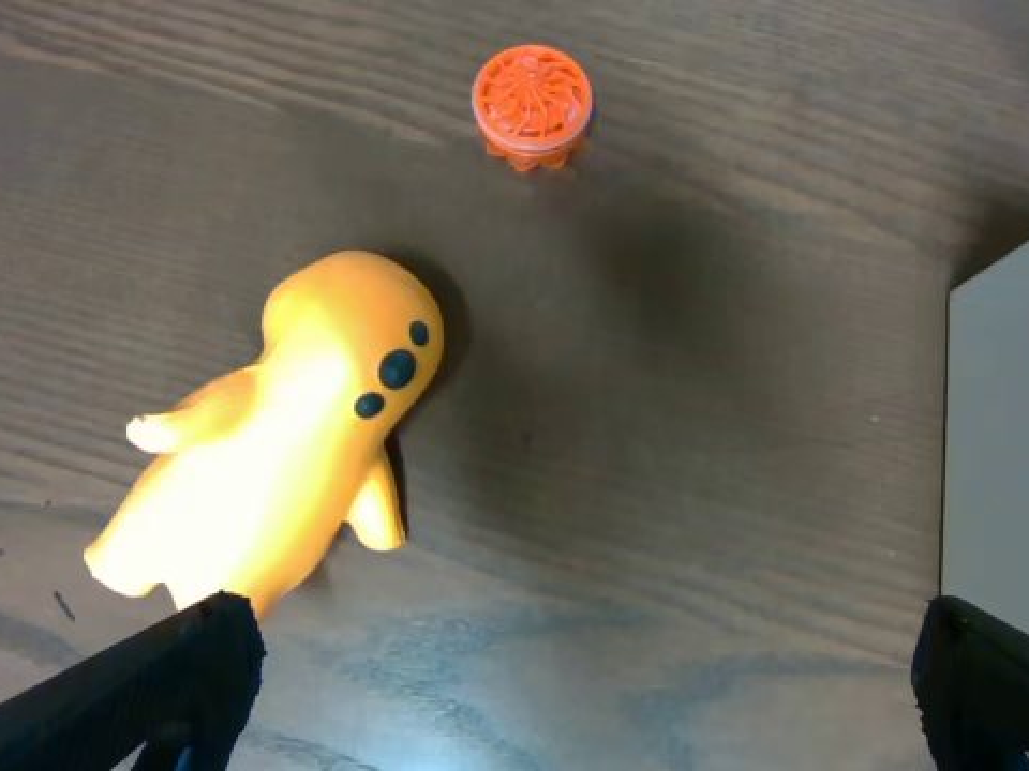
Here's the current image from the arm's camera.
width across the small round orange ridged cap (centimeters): 5.0
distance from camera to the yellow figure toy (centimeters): 21.8
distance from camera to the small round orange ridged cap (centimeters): 29.8
